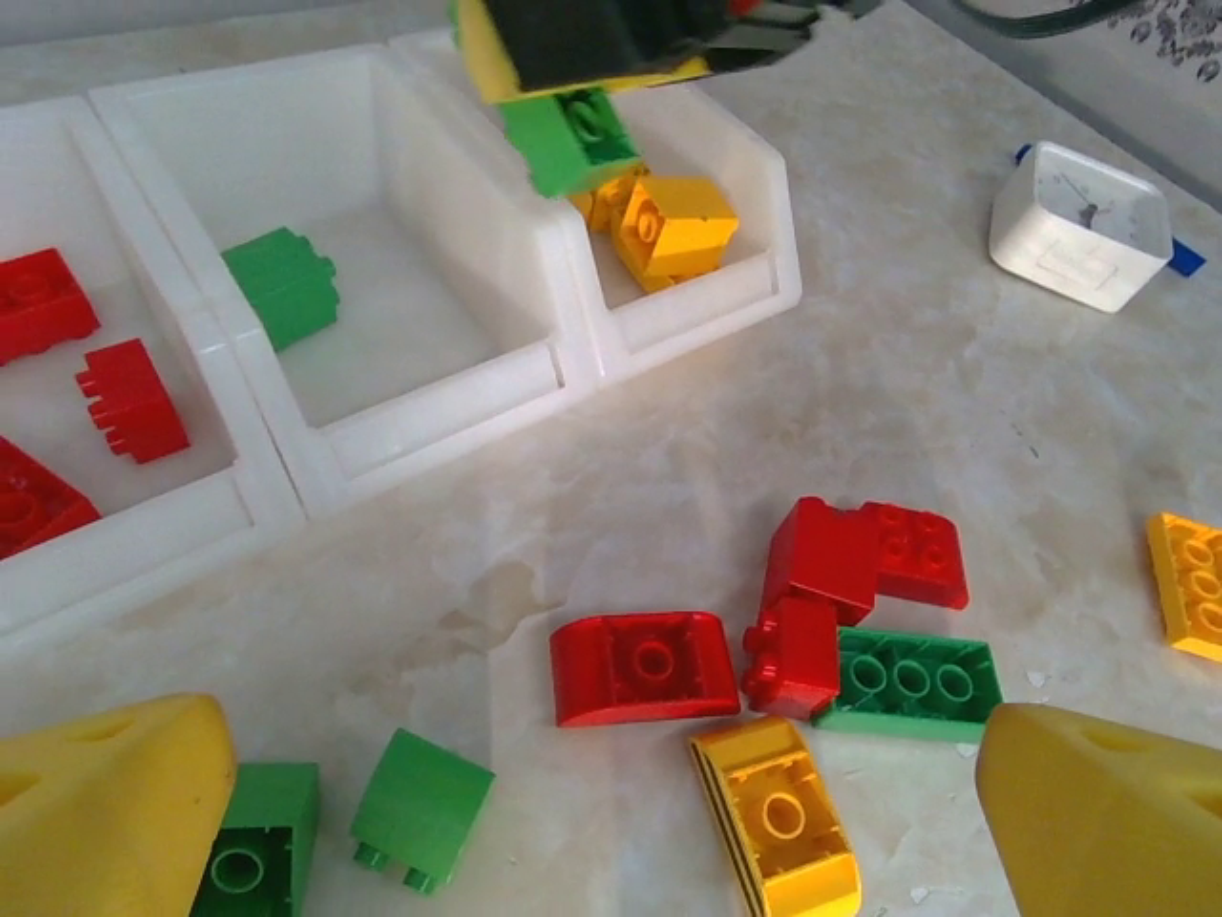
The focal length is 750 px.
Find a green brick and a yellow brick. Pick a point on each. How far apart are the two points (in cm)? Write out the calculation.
Green brick: pixel (913, 686), depth: about 26.6 cm
Yellow brick: pixel (1186, 549), depth: about 32.5 cm
Difference in the image plane: about 15.1 cm
Depth difference = 32.5 - 26.6 = 5.9 cm
Straight-line distance = sqrt(difference in the image plane^2 + depth difference^2) = sqrt(15.1^2 + 5.9^2) = 16.2 cm
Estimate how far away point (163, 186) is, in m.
0.257
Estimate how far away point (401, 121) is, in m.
0.322
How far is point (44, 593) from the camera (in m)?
0.213
